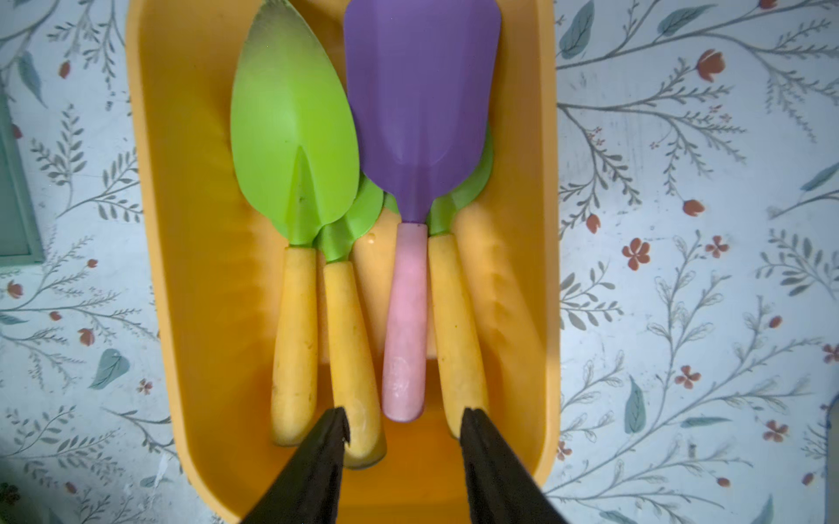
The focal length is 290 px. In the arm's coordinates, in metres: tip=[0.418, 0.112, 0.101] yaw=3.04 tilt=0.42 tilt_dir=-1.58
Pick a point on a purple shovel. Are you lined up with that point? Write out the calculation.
Purple shovel: pixel (418, 90)
Where the gripper would land: (413, 351)
Gap right in the picture ≈ 0.002 m
Gap up in the picture ≈ 0.125 m
Picture right, in the arm's axes = (cos(yaw), sin(yaw)) = (cos(3.04), sin(3.04)) = (-0.995, 0.101)
Picture up, in the arm's axes = (-sin(yaw), cos(yaw)) = (-0.101, -0.995)
Move = gap right × picture right + gap up × picture up = 0.002 × (-0.995, 0.101) + 0.125 × (-0.101, -0.995) = (-0.015, -0.124) m
Goal = tip + move = (0.418, 0.112) + (-0.015, -0.124) = (0.403, -0.012) m
Distance to move = √((-0.015)² + (-0.124)²) = 0.125 m
Lined up (within 0.02 m)? 0.125 ≥ 0.02, so no
